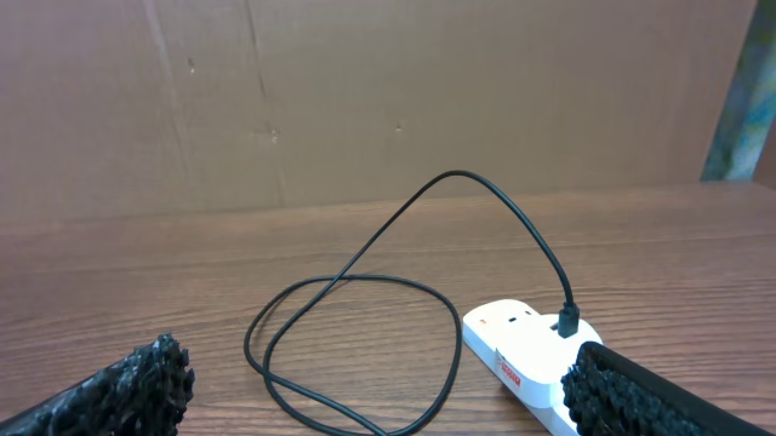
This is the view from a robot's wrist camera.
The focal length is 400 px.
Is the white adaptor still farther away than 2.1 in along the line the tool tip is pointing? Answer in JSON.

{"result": true}

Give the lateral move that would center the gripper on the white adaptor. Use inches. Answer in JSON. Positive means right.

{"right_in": 3.3}

